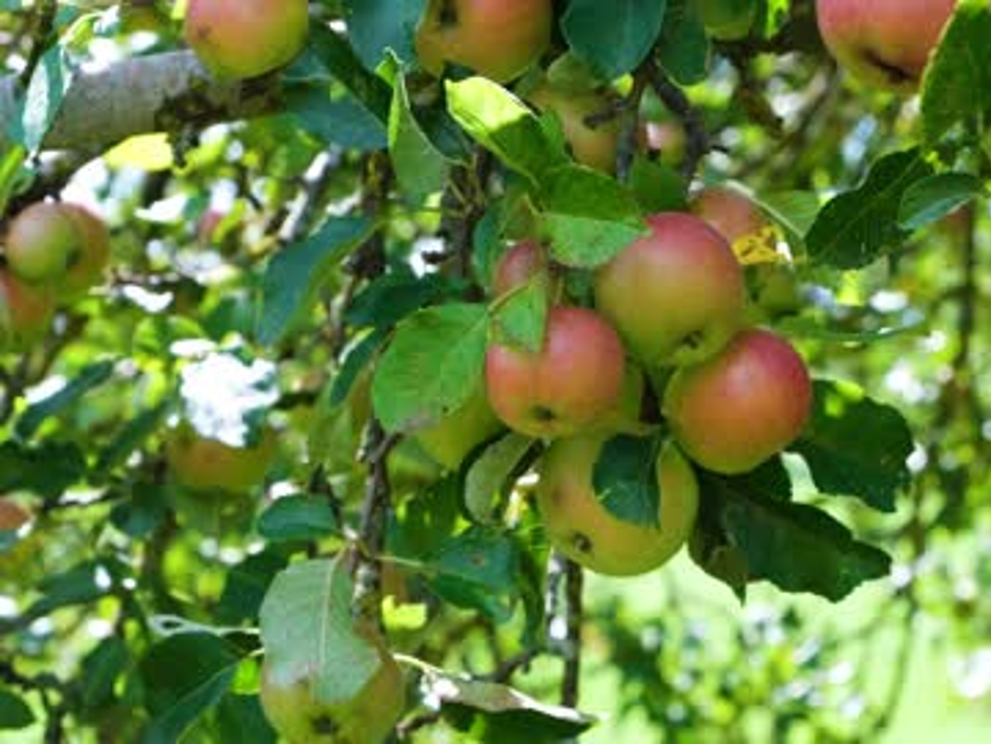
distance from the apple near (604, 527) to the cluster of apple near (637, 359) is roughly 0.3 feet
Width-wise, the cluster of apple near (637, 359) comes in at 0.4 feet.
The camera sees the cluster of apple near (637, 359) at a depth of 4.2 feet.
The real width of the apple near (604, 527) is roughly 0.2 feet.
